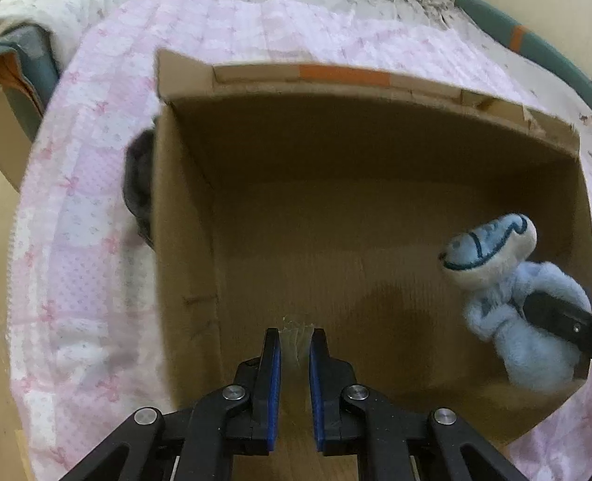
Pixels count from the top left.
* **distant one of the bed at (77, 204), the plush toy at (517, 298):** bed
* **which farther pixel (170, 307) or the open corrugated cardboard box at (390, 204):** open corrugated cardboard box at (390, 204)
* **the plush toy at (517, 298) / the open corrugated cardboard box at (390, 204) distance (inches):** 5
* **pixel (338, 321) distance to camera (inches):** 8
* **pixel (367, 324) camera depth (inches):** 8
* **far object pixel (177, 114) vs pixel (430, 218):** pixel (430, 218)
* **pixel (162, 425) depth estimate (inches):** 2
